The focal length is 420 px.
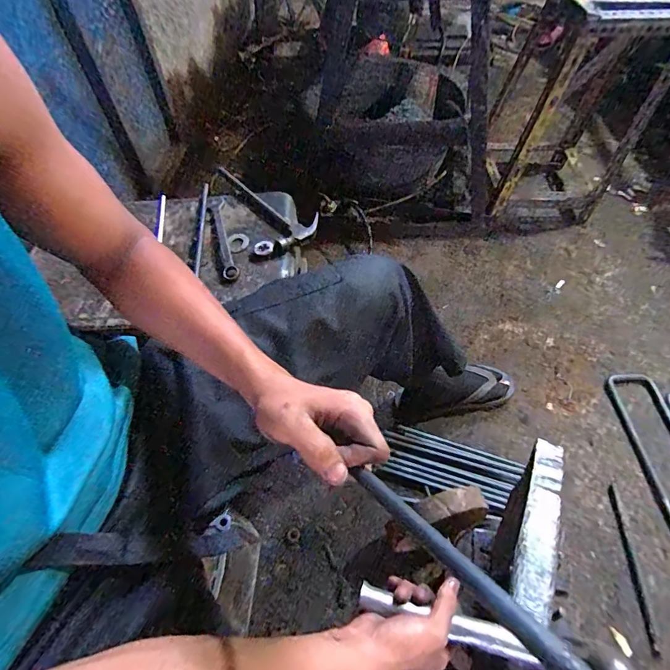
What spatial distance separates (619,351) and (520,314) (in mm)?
246

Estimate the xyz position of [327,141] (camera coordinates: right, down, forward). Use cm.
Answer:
(-3.4, -84.2, 182.4)

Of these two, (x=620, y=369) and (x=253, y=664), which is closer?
(x=253, y=664)

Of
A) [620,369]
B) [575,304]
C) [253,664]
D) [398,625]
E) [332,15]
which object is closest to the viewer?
[253,664]

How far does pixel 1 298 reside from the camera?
24.1 centimetres

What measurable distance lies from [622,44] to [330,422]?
105.3cm

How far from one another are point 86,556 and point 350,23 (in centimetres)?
205.4

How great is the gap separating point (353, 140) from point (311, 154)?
216 mm

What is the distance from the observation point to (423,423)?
0.94m

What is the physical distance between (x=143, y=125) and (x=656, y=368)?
5.106 feet

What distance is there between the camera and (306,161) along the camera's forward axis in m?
1.87

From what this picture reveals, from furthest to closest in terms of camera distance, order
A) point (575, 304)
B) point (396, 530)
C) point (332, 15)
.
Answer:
1. point (332, 15)
2. point (575, 304)
3. point (396, 530)

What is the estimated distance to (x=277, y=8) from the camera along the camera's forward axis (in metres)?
2.18

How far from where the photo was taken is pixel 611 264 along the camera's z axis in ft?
4.03

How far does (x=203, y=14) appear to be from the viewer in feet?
5.70

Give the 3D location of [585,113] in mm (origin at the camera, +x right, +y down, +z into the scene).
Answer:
(894, -793, 1502)

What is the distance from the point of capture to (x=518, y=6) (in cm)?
211.4

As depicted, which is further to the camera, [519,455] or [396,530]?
[519,455]

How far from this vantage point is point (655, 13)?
0.88 meters

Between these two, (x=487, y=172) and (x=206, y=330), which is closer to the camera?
(x=206, y=330)

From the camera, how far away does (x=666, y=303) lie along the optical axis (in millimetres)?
1130

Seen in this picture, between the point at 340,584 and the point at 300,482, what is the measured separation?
0.20 metres

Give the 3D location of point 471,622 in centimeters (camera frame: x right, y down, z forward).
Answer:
(13.9, 29.1, 42.5)
